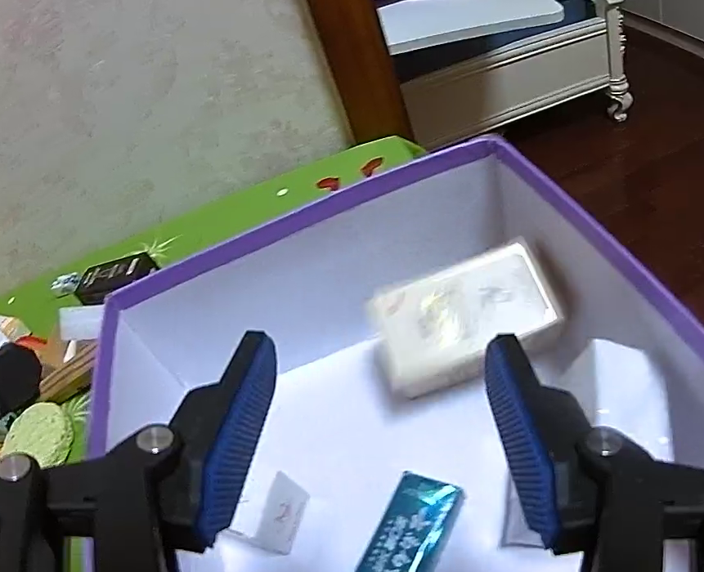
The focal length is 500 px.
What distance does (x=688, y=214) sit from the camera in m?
1.13

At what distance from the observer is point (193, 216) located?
1.760 feet

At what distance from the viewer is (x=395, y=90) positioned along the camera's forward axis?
0.51 meters

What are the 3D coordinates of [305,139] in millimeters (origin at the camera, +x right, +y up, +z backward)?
(-52, 158, -531)

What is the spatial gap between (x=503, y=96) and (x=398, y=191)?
1.25 metres

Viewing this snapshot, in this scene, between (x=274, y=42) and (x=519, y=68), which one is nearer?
(x=274, y=42)

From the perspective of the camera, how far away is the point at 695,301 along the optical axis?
0.96 meters

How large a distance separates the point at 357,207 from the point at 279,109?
0.28 m

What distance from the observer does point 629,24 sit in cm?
193.6

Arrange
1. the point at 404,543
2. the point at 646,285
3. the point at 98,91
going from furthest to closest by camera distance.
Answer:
1. the point at 98,91
2. the point at 404,543
3. the point at 646,285

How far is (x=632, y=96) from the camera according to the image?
1.54m

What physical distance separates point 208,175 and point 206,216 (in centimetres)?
5.0

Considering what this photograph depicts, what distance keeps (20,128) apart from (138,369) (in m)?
0.37

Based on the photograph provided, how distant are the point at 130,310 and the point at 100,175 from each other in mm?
312

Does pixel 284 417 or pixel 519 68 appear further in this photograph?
pixel 519 68

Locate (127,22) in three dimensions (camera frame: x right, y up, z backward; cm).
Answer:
(-22.3, 24.7, -40.6)

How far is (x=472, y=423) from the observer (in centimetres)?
27.5

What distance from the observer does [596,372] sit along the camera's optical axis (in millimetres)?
175

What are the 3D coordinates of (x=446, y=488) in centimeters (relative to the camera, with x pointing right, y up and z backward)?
(4.3, -9.8, -22.6)

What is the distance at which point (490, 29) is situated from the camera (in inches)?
27.13

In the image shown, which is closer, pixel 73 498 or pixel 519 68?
pixel 73 498

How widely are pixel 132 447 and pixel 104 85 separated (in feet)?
1.56

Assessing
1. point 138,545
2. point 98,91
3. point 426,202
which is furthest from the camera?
point 98,91
